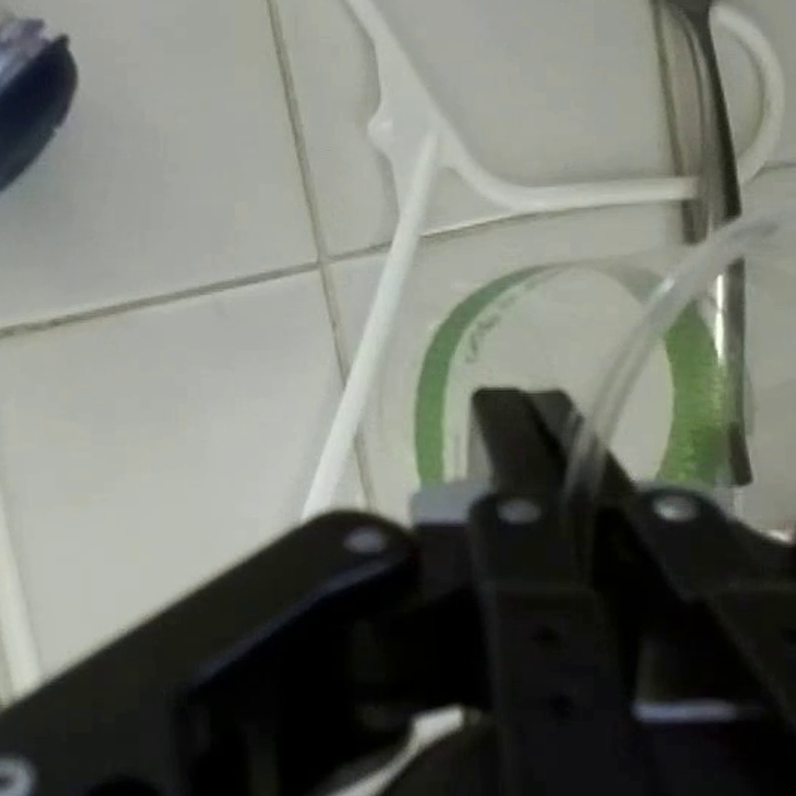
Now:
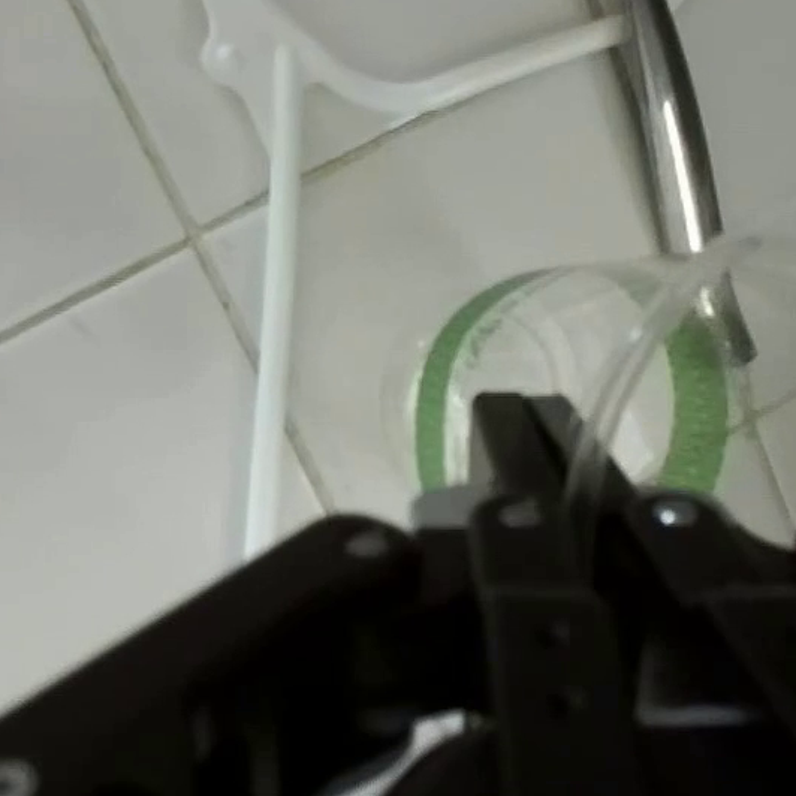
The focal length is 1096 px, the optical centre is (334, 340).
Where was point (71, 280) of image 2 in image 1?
[220, 271]
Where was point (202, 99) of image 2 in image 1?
[358, 158]
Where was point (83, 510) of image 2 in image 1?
[177, 460]
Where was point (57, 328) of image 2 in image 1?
[199, 306]
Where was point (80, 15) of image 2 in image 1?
[283, 71]
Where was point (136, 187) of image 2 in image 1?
[290, 213]
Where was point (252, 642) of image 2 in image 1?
on the gripper
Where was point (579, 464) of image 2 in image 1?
on the gripper
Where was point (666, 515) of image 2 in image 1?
on the gripper
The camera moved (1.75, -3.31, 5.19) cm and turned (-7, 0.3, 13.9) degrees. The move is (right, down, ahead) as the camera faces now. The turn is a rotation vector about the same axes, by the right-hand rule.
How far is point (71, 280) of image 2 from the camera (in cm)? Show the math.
Match in image 1: (220, 271)
Lens distortion: small
Without the rotation = (220, 271) rotated by (7, -0.3, -13.9) degrees = (183, 167)
Shift in y = 167 − 280 = -113 px
Pixels from centre = 167 − 340 = -173 px
Depth = (focal length × move down − pixels from centre × move ahead) / shift = (1096 × (-3.31) − (-173) × 5.19) / (-113) = (-3627.76 − (-897.87)) / (-113) = -2729.89 / (-113) = 24.2 cm
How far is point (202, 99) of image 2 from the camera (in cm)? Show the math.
Match in image 1: (358, 158)
Lens distortion: small
Without the rotation = (358, 158) rotated by (7, -0.3, -13.9) degrees = (291, 18)
Shift in x = 291 − 202 = 89 px
Pixels from centre = 291 − 334 = -43 px
Depth = (focal length × move right − pixels from centre × move ahead) / shift = (1096 × 1.75 − (-43) × 5.19) / 89 = (1918 − (-223.17)) / 89 = 2141.17 / 89 = 24.1 cm
